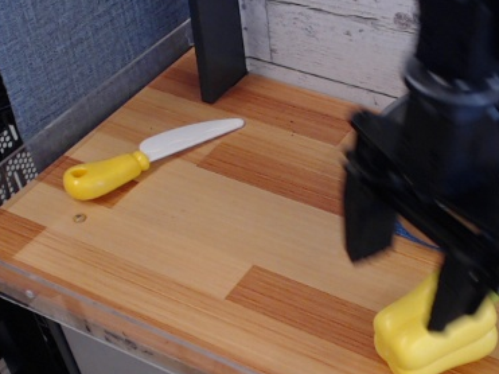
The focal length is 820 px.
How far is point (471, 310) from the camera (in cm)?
36.5
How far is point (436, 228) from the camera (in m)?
0.343
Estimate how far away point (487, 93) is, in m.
0.298
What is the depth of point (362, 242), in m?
0.385
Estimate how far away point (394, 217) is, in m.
0.390
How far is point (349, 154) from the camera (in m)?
0.375
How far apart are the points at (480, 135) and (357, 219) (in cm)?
7.7
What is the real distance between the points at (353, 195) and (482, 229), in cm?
6.6
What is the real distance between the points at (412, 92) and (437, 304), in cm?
9.3
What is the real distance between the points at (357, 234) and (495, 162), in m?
0.075
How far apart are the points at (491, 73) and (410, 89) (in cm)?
3.0
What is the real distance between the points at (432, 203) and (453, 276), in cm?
3.8
